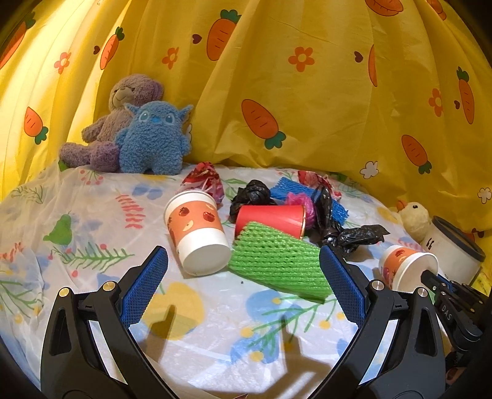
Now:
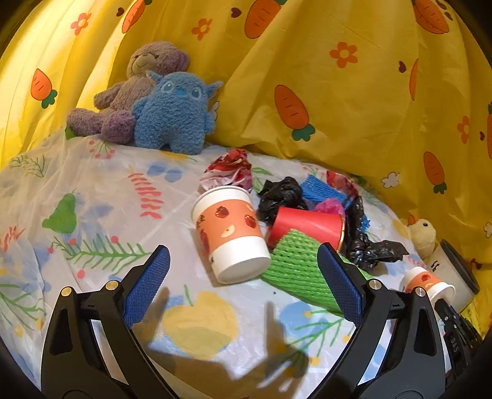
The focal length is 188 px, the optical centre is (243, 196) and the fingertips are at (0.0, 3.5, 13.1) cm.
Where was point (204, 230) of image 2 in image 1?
[171, 229]
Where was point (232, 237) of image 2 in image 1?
[191, 230]
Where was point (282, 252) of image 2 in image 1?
[242, 242]
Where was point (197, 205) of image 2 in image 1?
[167, 210]
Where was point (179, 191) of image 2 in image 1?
[159, 205]
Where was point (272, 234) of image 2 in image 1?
[237, 229]
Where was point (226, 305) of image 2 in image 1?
[194, 294]
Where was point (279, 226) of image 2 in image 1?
[242, 222]
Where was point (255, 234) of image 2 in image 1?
[212, 226]
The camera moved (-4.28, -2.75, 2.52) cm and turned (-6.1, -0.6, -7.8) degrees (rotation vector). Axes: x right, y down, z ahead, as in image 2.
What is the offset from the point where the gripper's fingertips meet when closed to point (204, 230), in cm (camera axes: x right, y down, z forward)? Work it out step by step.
Same point in image 1: (171, 229)
Lens distortion: too large to triangulate
Depth ≈ 17.2 cm
Right of the camera ≈ -3.7 cm
Down from the camera ≈ 3.2 cm
From the fingertips = (right, down, depth) - fingertips = (-3.7, 3.2, 17.2) - (0.0, 3.5, 13.1) = (-3.7, -0.3, 4.1) cm
Would the fingertips close on that exact spot? no
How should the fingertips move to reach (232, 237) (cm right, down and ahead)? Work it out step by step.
Same point in image 1: (191, 230)
Lens distortion: small
Without the rotation = (191, 230) rotated by (6.1, 0.6, 7.8) degrees = (191, 203)
Shift in x = 191 - 232 = -41 px
Pixels from centre = 191 - 243 = -52 px
Depth = (focal length * move right - pixels from centre * move ahead) / shift = (188 * (-4.28) - (-52) * 2.52) / (-41) = (-804.64 - (-131.04)) / (-41) = -673.6 / (-41) = 16.4 cm
Right of the camera = (x - centre x) * depth / focal length = (232 - 243) * 16.4 / 188 = -1.0 cm
Down from the camera = (y - centre y) * depth / focal length = (237 - 196) * 16.4 / 188 = 3.6 cm
From the fingertips = (right, down, depth) - fingertips = (-1.0, 3.6, 16.4) - (0.0, 3.5, 13.1) = (-1.0, 0.1, 3.3) cm
Would the fingertips close on that exact spot? no
